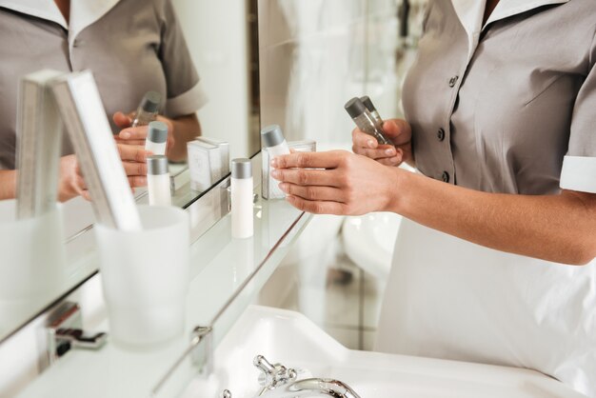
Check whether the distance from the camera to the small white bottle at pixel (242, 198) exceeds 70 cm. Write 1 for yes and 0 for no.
1
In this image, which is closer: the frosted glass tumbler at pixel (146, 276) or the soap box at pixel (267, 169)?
the frosted glass tumbler
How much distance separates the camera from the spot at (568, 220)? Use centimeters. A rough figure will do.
about 93 cm
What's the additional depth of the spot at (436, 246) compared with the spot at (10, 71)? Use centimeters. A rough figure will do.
about 44 cm
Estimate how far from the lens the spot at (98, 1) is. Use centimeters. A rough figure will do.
about 80 cm
